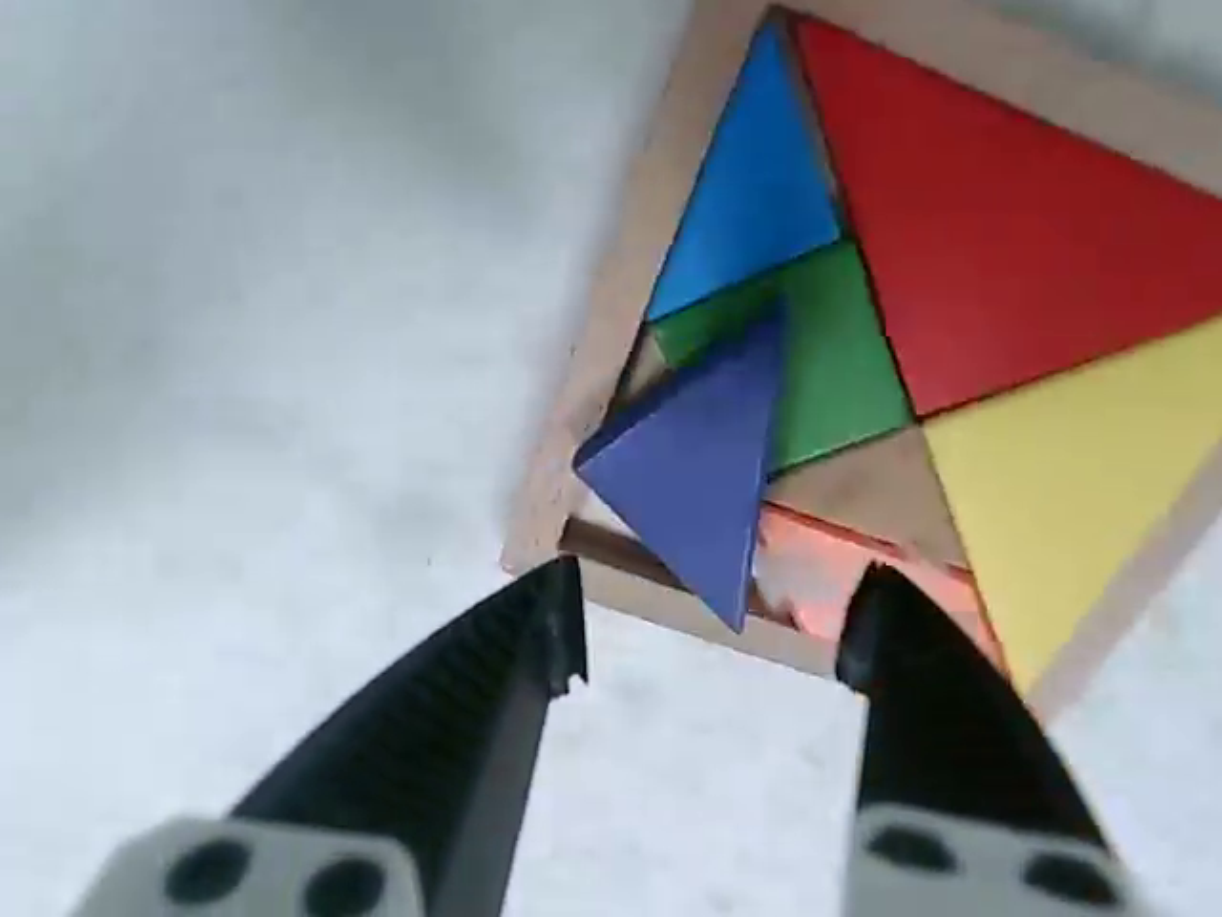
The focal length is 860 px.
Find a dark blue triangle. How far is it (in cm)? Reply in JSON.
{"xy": [699, 469], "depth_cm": 16.9}
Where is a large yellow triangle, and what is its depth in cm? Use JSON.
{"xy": [1070, 476], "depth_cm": 17.6}
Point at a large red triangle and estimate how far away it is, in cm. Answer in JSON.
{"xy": [993, 232], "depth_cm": 15.6}
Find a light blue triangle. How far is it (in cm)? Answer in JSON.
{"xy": [757, 193], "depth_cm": 15.2}
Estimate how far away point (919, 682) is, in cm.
10.2
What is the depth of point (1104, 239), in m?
0.157
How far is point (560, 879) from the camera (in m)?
0.245
